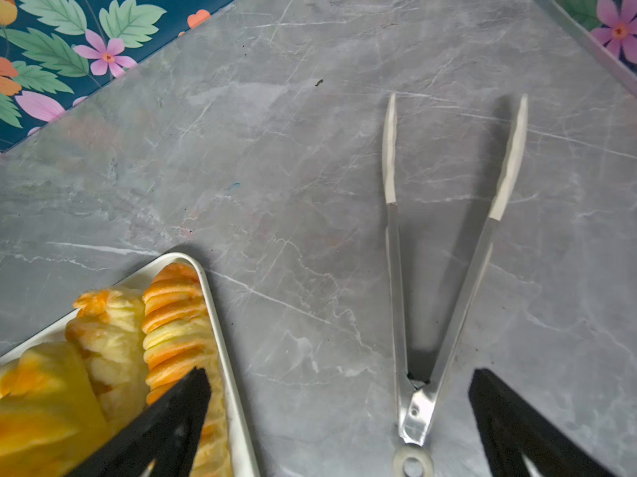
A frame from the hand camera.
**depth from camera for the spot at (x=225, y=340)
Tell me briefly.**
Roughly 9.1 inches from the viewpoint.

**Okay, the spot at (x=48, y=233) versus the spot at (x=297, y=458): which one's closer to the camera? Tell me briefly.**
The spot at (x=297, y=458) is the nearer one.

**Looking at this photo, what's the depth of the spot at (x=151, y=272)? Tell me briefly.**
Estimated at 10.0 inches.

